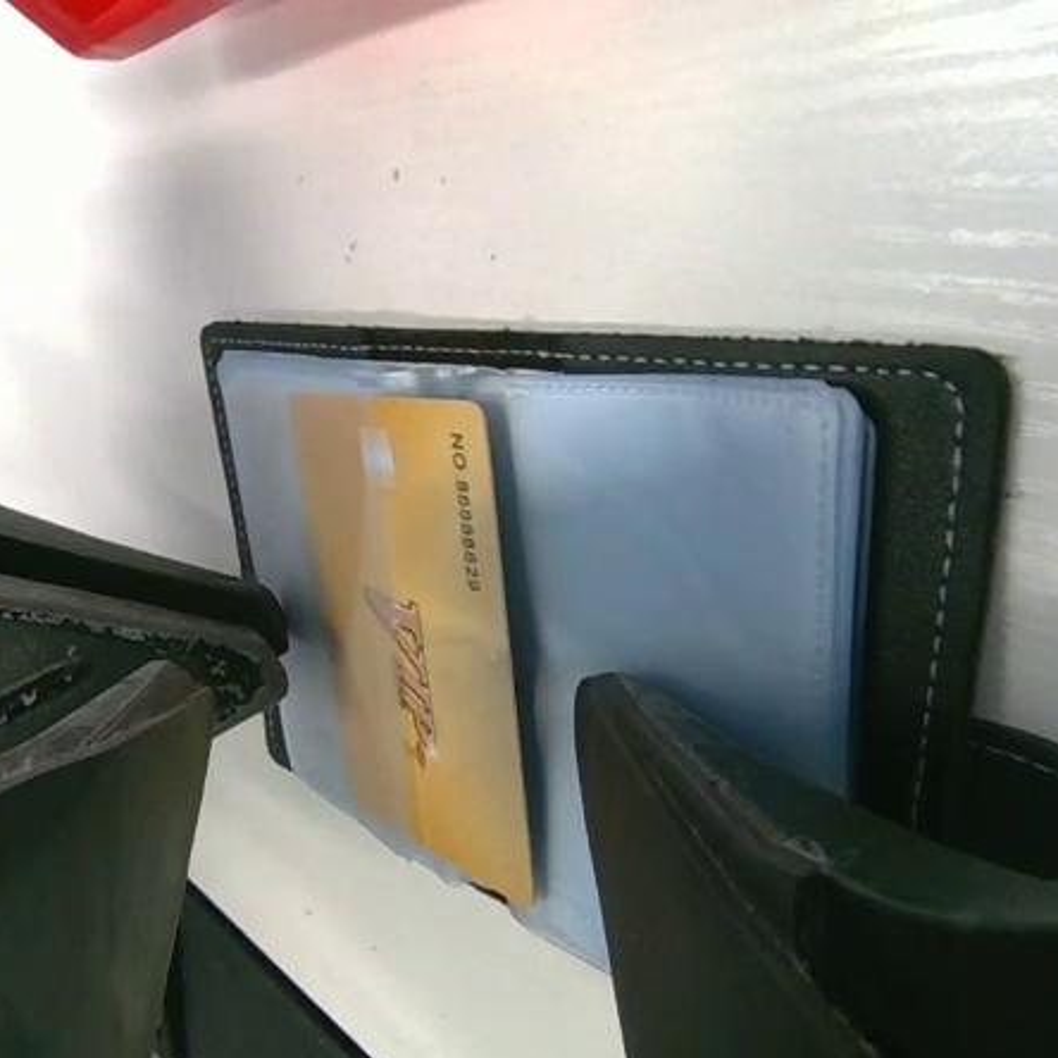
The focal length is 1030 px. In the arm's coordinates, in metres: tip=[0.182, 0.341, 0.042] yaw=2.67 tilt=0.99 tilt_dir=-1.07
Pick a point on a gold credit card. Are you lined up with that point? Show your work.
Gold credit card: at (418, 644)
Where the gripper would land, going straight down: (504, 650)
Error right in the image ≈ -0.021 m
Error up in the image ≈ -0.007 m
Image right, in the arm's axes = (cos(yaw), sin(yaw)) = (cos(2.67), sin(2.67)) = (-0.891, 0.454)
Image up, in the arm's axes = (-sin(yaw), cos(yaw)) = (-0.454, -0.891)
Move = error right * image right + error up * image up = -0.021 * (-0.891, 0.454) + (-0.007) * (-0.454, -0.891) = (0.022, -0.003) m
Goal = tip + move = (0.182, 0.341) + (0.022, -0.003) = (0.204, 0.338) m
Length of the move = sqrt(0.022^2 + (-0.003)^2) = 0.022 m
Lined up (within 0.02 m)? 0.022 >= 0.02, so no
